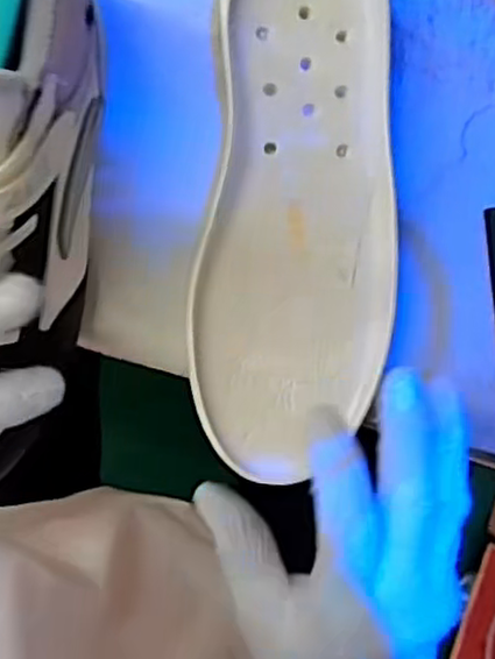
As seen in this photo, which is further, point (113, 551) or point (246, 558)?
point (113, 551)

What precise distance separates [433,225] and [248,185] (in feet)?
0.346

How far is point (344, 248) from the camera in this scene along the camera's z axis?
399mm

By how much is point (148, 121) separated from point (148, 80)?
0.021m

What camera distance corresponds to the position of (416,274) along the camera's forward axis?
0.423 metres

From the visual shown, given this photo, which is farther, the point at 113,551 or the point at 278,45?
the point at 113,551

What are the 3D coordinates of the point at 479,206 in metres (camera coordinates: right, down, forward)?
(0.123, -0.065, 0.422)

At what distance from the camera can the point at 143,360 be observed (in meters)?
0.411

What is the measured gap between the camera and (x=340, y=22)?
0.382 metres

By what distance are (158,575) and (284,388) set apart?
13.3 centimetres

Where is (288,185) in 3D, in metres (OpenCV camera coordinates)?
(0.020, -0.071, 0.390)

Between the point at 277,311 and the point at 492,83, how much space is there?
0.557 ft

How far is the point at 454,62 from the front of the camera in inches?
16.42

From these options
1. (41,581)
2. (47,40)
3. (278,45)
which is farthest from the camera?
(278,45)

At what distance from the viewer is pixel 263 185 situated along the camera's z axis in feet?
1.273

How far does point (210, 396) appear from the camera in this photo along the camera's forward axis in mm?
392

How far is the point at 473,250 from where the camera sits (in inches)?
16.65

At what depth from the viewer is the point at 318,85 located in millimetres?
385

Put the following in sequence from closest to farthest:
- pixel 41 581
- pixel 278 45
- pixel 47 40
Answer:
pixel 47 40
pixel 41 581
pixel 278 45

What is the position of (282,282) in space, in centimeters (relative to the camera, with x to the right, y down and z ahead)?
(1.7, -2.4, 39.9)

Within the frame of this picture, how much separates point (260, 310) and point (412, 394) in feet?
0.289

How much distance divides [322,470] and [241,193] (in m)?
0.137
